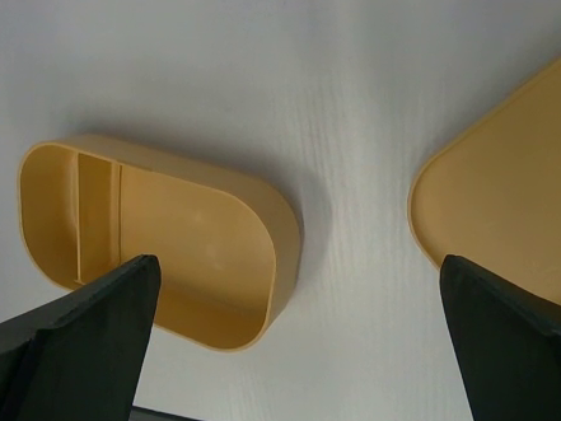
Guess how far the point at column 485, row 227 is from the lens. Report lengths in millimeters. From the lens, the point at column 485, row 227 is about 247 mm away.
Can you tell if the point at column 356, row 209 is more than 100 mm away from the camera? yes
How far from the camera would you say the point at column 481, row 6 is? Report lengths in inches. The point at column 481, row 6 lies at roughly 8.8 in from the camera.
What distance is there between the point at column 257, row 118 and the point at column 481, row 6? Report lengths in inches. In the real scene, the point at column 257, row 118 and the point at column 481, row 6 are separated by 5.2 in, point to point.
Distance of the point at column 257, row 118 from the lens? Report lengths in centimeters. The camera sees the point at column 257, row 118 at a depth of 29.0 cm.
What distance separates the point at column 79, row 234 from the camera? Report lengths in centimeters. Relative to the camera, the point at column 79, row 234 sits at a depth of 33.8 cm.
